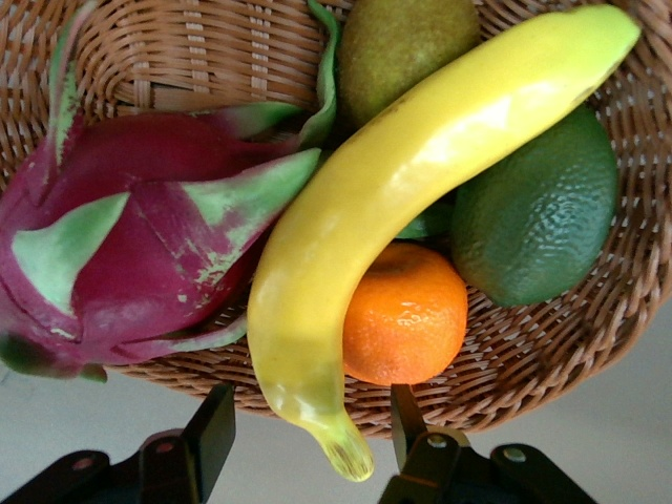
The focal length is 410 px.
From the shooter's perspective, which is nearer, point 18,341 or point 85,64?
point 18,341

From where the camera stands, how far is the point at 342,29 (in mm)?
181

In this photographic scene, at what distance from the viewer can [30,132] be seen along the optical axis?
0.674 ft

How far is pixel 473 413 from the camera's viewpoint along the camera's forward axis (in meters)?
0.20

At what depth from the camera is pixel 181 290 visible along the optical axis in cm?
15.6

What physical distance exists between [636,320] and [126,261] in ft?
0.66

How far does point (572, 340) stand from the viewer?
18.4 cm

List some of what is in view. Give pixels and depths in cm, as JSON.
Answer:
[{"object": "green avocado", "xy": [536, 209], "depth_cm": 15.2}, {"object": "brownish-green fruit", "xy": [405, 43], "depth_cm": 15.6}, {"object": "dragon fruit", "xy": [138, 240], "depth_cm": 14.3}, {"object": "banana", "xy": [399, 198], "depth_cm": 14.1}]

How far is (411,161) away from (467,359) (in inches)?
4.99

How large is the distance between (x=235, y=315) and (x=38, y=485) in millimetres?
103

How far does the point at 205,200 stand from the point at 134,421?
249 mm

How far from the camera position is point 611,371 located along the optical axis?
248 millimetres

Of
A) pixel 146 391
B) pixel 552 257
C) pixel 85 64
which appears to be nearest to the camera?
pixel 552 257

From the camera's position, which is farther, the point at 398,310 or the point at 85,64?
the point at 85,64

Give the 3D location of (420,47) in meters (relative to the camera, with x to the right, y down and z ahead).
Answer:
(0.032, -0.079, 0.156)

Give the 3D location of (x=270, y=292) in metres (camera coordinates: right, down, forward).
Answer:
(-0.026, 0.015, 0.152)

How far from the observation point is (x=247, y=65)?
213mm

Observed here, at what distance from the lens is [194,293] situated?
16.0cm
